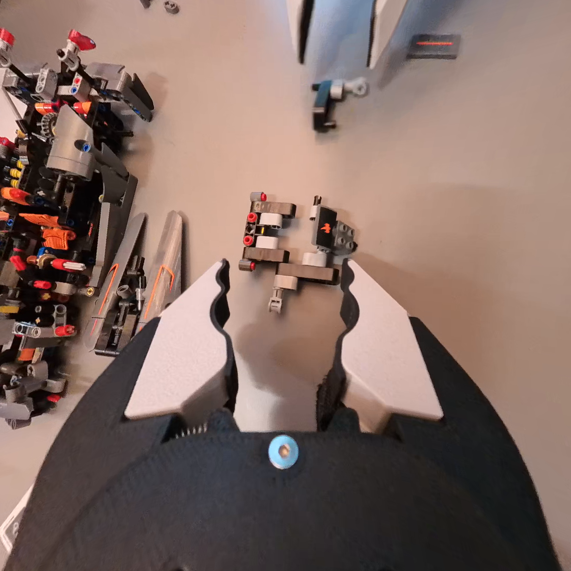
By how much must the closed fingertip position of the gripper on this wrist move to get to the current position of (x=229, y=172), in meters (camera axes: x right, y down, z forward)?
(-0.044, -0.072, 0.034)

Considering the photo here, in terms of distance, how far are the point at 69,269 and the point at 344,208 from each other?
0.657 feet

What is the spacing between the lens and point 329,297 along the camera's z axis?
0.16m

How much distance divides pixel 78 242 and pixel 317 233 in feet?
0.62

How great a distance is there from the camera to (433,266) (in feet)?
0.48

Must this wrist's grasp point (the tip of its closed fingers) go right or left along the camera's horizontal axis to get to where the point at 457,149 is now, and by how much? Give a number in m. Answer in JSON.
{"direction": "right", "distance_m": 0.112}

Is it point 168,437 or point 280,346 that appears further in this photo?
point 280,346

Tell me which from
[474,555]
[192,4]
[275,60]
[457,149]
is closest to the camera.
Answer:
[474,555]

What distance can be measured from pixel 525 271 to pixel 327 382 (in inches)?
5.18

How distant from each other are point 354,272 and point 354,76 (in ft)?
0.53

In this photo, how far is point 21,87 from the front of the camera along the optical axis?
19.7cm

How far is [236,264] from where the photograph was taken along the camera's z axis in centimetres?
17.3

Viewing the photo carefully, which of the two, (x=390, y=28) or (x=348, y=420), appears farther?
(x=390, y=28)

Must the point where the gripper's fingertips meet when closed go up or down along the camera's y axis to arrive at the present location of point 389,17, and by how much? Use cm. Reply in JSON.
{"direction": "up", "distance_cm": 12.8}

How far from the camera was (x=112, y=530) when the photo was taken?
0.04 m

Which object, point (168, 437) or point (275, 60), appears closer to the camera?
point (168, 437)

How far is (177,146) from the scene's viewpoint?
199mm

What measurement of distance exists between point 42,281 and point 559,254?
1.058ft

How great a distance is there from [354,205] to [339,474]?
0.15 metres

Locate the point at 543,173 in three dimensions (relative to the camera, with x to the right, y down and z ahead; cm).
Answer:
(15.5, -6.7, 14.4)

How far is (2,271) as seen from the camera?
0.16 m

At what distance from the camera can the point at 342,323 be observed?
15.3cm

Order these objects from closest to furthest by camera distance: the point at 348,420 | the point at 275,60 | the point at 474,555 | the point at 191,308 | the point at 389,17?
the point at 474,555
the point at 348,420
the point at 191,308
the point at 389,17
the point at 275,60

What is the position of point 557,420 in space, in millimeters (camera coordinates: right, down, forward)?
(142, 70, 125)

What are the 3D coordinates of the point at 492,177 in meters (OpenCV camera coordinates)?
(0.129, -0.067, 0.149)

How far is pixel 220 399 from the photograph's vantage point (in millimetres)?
71

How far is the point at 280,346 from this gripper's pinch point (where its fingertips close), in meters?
0.06
